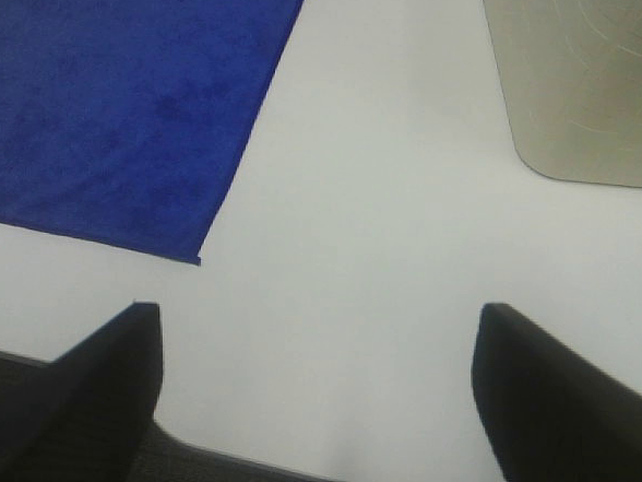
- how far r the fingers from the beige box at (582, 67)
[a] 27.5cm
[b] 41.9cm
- a
